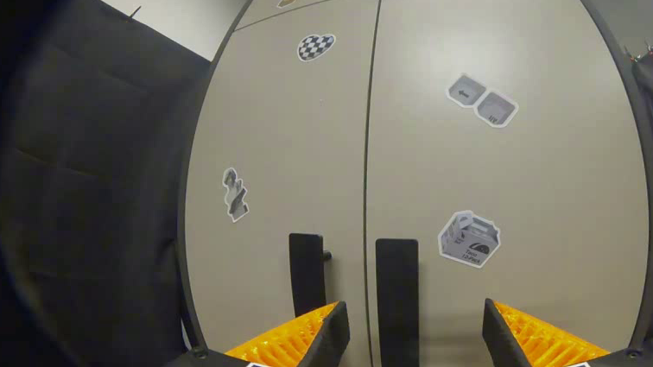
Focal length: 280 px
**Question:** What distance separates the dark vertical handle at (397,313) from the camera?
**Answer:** 17.6 centimeters

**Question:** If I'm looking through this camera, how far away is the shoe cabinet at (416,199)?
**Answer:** 20.9 centimeters

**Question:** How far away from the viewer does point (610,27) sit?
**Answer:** 13.2 centimeters

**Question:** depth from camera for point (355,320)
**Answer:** 21.8 centimeters

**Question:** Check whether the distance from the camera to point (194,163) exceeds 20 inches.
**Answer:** nope

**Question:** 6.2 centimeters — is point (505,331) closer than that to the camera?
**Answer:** nope

